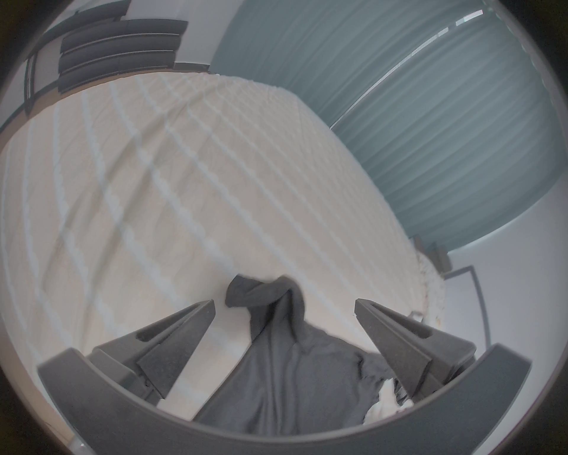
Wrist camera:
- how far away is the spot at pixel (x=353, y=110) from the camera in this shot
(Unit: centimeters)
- 96.9 centimeters.
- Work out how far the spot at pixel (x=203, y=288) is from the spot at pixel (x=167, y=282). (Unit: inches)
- 1.7 inches.
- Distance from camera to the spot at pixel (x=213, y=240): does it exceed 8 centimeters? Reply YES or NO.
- YES.
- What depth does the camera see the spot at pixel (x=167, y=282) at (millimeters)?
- 143 millimeters.
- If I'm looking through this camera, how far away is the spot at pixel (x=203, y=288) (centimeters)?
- 16.6 centimeters.
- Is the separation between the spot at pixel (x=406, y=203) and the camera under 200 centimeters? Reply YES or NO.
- YES.
